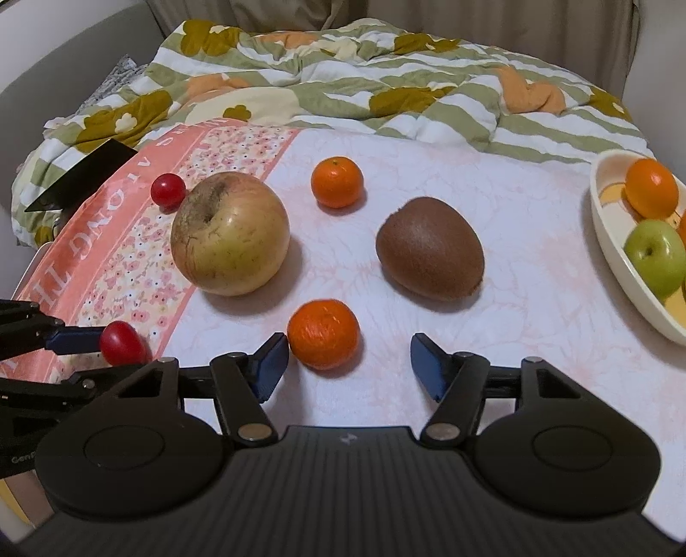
Which one is closer to the lens, pixel [123, 98] or pixel [214, 376], in this image?
Answer:
pixel [214, 376]
What's the distance from my viewpoint to pixel [606, 354]? (Unit: centimetres) No need to be exact.
Answer:
around 15cm
Going by depth from the camera, is pixel [419, 23] the nearer one relative to pixel [214, 121]?
Answer:
no
Give me the range from the camera to pixel [508, 431]. (Unit: centimetres) No need to be exact.
Answer:
around 5cm
How far back from the lens is pixel [597, 250]? (Unit: centimetres) No need to be exact.
Answer:
around 19cm
Find the distance between pixel [419, 23] and pixel [214, 376]. (Unit: centimetres) No need to be exact.
Answer:
around 142cm
